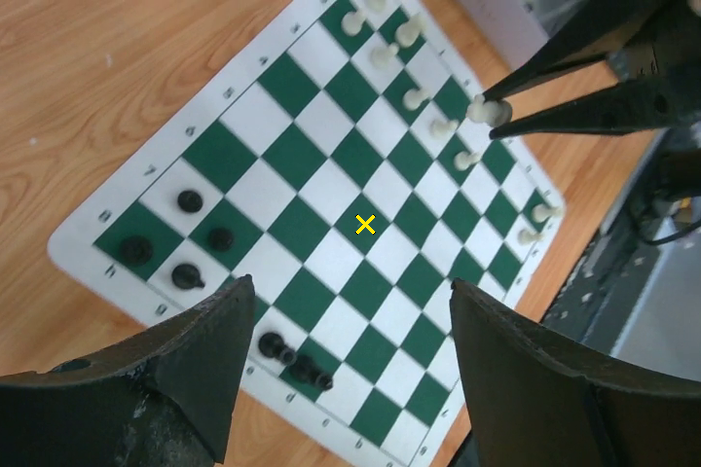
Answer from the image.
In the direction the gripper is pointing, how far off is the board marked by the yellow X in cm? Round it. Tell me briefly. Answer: Still 14 cm.
